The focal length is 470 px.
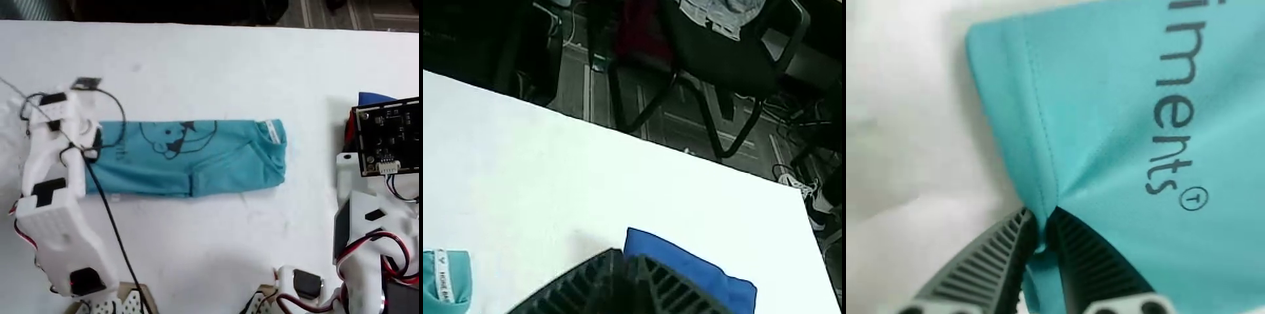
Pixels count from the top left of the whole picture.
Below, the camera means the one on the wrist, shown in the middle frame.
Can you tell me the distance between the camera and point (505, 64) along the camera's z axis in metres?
0.889

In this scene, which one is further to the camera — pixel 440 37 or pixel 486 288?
pixel 440 37

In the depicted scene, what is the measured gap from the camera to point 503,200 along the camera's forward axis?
1.593 ft

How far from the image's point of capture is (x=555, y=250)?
1.547 ft

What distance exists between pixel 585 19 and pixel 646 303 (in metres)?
2.161

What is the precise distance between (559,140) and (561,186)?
0.070 meters

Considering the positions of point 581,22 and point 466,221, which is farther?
point 581,22

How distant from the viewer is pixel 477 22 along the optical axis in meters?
0.834

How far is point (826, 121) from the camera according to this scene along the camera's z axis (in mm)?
2220

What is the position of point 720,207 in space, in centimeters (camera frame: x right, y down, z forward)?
(11.6, 6.5, 61.4)

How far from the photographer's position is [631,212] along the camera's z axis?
21.48 inches

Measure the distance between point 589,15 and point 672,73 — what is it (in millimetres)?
758

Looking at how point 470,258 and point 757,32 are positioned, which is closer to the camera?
point 470,258

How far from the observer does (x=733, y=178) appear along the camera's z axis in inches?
26.19

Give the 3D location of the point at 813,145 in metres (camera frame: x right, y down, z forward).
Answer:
(0.832, -0.052, 2.166)

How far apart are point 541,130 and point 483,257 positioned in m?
0.188

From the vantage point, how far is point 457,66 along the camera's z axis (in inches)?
34.31
